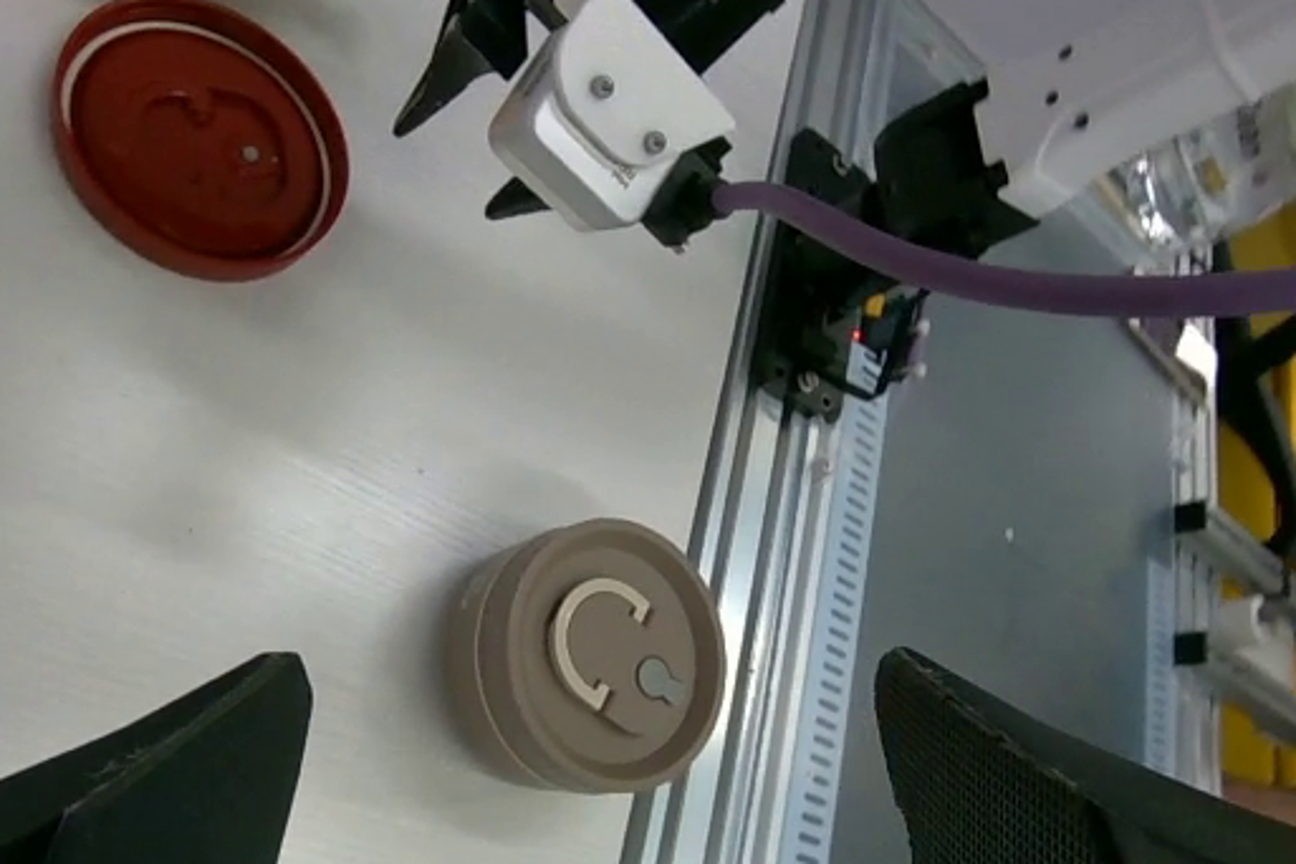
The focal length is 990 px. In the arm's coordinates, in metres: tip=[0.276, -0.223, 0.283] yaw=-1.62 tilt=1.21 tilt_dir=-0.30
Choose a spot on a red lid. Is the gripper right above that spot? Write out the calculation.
Red lid: pixel (200, 142)
Where the gripper would land: (202, 758)
Offset right in the picture ≈ -0.027 m
Offset up in the picture ≈ 0.249 m
Picture right, in the arm's axes = (cos(yaw), sin(yaw)) = (cos(-1.62), sin(-1.62)) = (-0.049, -0.999)
Picture up, in the arm's axes = (-sin(yaw), cos(yaw)) = (0.999, -0.049)
Move = offset right · picture right + offset up · picture up = -0.027 · (-0.049, -0.999) + 0.249 · (0.999, -0.049) = (0.250, 0.015) m
Target = tip + move = (0.276, -0.223) + (0.250, 0.015) = (0.526, -0.208) m
Distance to move = √(0.250² + 0.015²) = 0.250 m
Lined up (within 0.02 m)? 0.250 ≥ 0.02, so no
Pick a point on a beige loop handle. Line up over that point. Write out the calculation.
Beige loop handle: pixel (594, 693)
Where the gripper would land: (202, 758)
Offset right in the picture ≈ 0.141 m
Offset up in the picture ≈ 0.028 m
Picture right, in the arm's axes = (cos(yaw), sin(yaw)) = (cos(-1.62), sin(-1.62)) = (-0.049, -0.999)
Picture up, in the arm's axes = (-sin(yaw), cos(yaw)) = (0.999, -0.049)
Move = offset right · picture right + offset up · picture up = 0.141 · (-0.049, -0.999) + 0.028 · (0.999, -0.049) = (0.021, -0.142) m
Target = tip + move = (0.276, -0.223) + (0.021, -0.142) = (0.297, -0.365) m
Distance to move = √(0.021² + (-0.142)²) = 0.144 m
Already lined up (within 0.02 m)? 0.144 ≥ 0.02, so no
